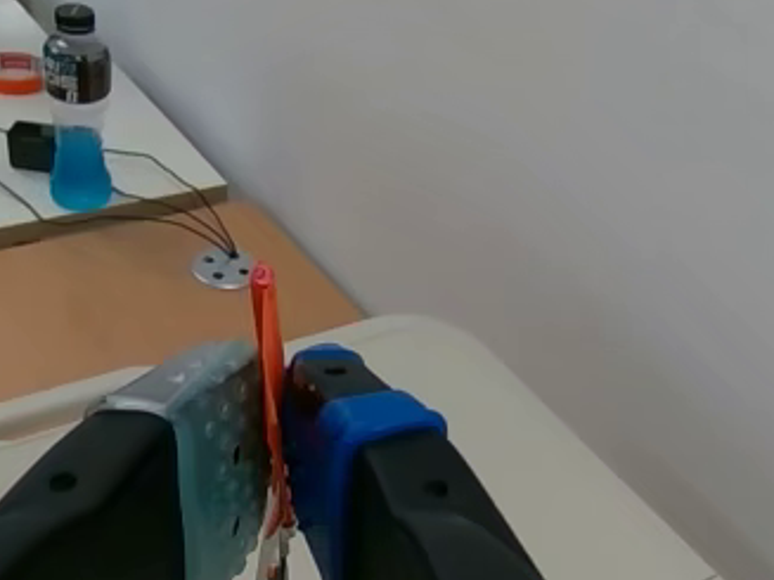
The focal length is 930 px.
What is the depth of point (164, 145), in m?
1.168
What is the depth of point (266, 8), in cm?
100.6
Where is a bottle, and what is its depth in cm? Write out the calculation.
Pixel: (76, 58)
Edge pixels: (76, 5), (76, 209)
Size in the image = 209 - 5 = 204 px
True size ≈ 22.1 cm
Distance = focal length × true size / size in the image = 930 × 22.1 / 204 = 100.8 cm
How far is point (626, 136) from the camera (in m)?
0.678
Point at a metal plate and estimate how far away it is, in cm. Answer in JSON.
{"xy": [223, 271], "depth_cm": 101.2}
